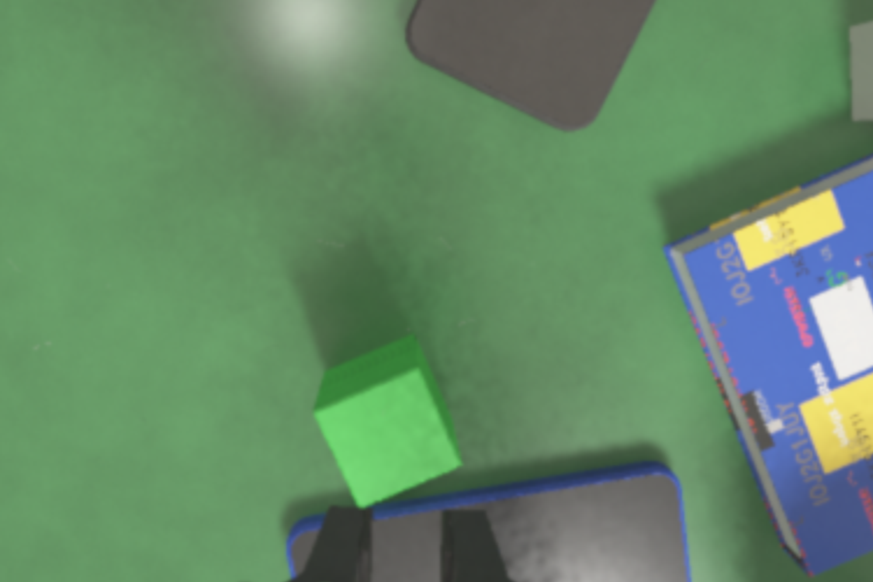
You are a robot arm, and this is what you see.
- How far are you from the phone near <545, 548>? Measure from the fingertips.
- About 11 centimetres.
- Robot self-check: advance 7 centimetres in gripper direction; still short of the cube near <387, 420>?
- no
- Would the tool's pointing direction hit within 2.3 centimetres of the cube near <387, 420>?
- yes
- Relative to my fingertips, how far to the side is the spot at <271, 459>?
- For the spot at <271, 459>: 5 centimetres left.
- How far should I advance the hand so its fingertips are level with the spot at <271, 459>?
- 9 centimetres more.
